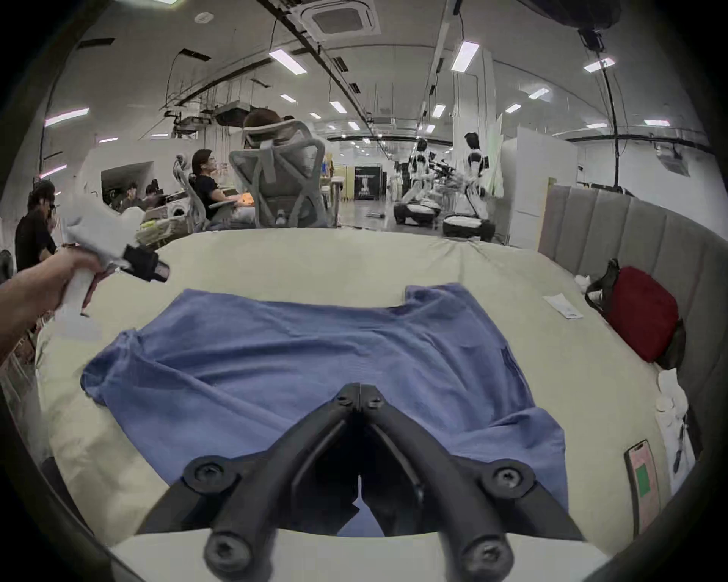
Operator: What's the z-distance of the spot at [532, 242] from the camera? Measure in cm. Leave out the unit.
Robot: 237.8
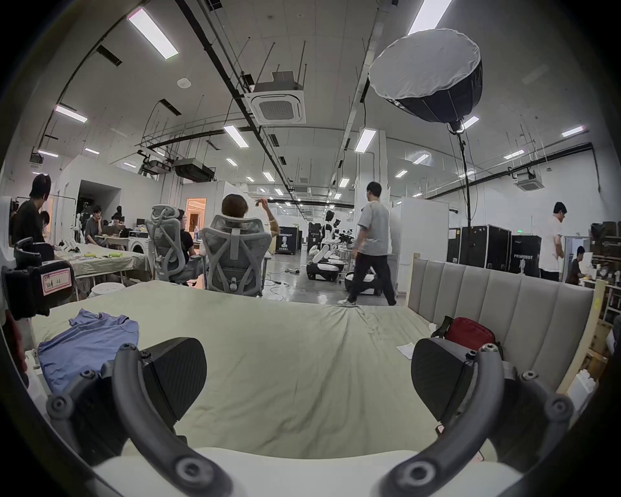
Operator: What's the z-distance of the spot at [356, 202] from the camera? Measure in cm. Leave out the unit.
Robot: 607.1
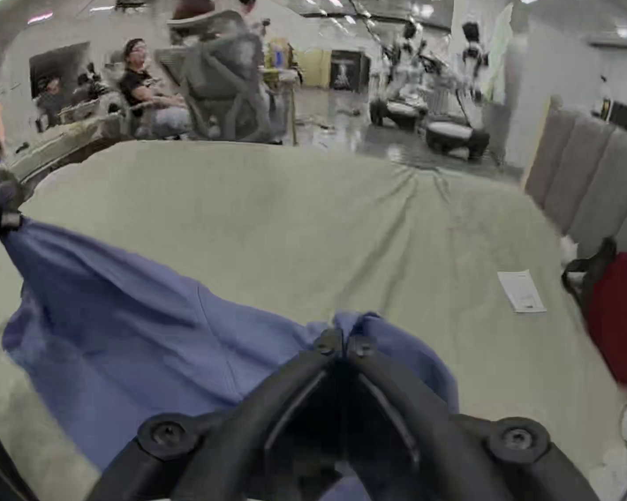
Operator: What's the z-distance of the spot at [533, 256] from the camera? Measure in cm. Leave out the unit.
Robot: 42.0
